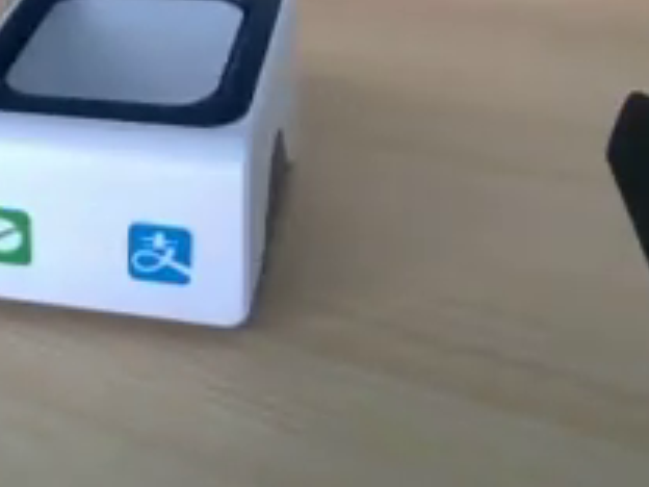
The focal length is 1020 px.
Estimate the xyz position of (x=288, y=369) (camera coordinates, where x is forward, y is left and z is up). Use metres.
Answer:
(0.276, 0.011, -0.034)

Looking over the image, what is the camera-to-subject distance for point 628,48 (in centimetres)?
46.0

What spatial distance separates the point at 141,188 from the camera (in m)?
0.255

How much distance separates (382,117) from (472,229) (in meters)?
0.082

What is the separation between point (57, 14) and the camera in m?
0.312

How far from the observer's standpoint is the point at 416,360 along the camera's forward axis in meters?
0.281

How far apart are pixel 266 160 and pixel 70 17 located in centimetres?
8.2

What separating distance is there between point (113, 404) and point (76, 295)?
0.032m

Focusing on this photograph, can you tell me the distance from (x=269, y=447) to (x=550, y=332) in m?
0.089

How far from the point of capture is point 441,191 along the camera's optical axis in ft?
1.161

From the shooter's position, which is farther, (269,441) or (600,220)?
(600,220)

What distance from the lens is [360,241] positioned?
1.073ft

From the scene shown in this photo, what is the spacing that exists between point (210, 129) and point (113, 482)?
0.091m

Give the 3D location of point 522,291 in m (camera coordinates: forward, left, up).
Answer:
(0.309, -0.055, -0.014)

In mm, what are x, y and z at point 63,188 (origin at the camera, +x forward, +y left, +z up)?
(258, 68, 14)

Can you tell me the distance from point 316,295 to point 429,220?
2.15 inches

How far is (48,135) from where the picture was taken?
0.839 feet

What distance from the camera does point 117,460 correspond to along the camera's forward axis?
0.808 ft

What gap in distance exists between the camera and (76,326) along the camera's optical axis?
28.3cm

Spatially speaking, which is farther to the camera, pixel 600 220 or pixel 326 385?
pixel 600 220
